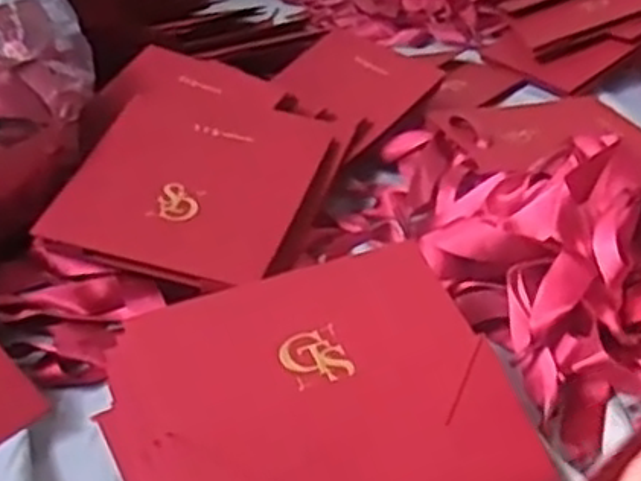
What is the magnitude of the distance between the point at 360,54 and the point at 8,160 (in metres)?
0.285

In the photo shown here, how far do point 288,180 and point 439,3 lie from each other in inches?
18.13

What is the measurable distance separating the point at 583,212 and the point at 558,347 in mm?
68

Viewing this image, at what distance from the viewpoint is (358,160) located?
676mm

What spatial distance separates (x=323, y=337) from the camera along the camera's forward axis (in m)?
0.402

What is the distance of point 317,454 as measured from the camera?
0.362 metres

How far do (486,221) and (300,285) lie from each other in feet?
0.357

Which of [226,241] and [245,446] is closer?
[245,446]

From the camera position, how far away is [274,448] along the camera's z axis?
0.363 metres

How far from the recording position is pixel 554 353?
1.421ft

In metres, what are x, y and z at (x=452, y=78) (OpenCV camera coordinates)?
(0.118, -0.143, 0.816)

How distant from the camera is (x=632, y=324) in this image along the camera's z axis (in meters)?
0.424

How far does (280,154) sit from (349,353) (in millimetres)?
233

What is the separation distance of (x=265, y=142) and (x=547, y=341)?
25.3 cm

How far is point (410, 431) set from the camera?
366 mm

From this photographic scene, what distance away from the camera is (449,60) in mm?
869

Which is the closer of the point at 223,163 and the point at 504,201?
the point at 504,201

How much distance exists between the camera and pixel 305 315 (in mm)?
411

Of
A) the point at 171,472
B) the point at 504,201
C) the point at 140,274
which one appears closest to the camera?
the point at 171,472

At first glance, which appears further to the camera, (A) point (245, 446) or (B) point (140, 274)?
(B) point (140, 274)

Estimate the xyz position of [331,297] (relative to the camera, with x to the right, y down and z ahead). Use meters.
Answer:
(0.005, 0.026, 0.417)

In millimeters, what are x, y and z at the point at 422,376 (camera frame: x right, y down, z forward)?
(43, 57, 381)

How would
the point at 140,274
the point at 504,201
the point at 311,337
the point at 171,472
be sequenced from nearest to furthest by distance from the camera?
the point at 171,472, the point at 311,337, the point at 504,201, the point at 140,274
